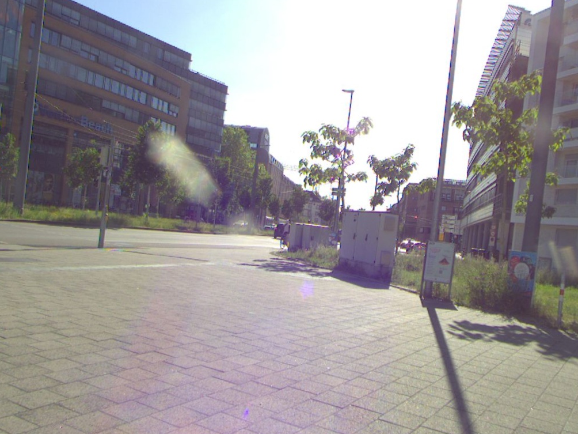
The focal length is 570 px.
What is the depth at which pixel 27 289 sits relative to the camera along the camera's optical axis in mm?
8605

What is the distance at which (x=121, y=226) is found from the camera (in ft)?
109

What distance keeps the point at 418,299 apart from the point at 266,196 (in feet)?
153

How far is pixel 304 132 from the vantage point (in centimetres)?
2380

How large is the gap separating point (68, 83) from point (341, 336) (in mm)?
78343

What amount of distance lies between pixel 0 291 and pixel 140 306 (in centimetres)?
204

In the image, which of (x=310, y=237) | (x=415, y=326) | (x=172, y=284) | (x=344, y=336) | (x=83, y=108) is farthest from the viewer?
(x=83, y=108)

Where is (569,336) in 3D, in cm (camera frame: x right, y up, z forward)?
(464, -191, 918)

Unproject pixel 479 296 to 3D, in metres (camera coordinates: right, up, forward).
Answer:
(4.15, -1.66, 12.15)

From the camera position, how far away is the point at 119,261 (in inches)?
554

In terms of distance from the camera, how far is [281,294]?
10808 millimetres

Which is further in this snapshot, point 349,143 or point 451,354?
point 349,143

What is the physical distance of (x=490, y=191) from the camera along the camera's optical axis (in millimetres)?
57670

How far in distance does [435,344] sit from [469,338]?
946mm

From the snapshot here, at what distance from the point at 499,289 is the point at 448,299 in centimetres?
111

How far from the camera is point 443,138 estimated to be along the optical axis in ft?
42.0

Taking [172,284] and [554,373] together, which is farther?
[172,284]

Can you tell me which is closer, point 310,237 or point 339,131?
point 339,131

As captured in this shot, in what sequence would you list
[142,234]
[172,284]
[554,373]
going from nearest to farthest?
[554,373]
[172,284]
[142,234]

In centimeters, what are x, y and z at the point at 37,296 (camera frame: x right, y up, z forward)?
(-355, -109, 815)

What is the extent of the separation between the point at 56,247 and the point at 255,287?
339 inches

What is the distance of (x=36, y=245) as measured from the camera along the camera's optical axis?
17.6 meters

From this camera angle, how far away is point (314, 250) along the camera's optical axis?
2425 cm
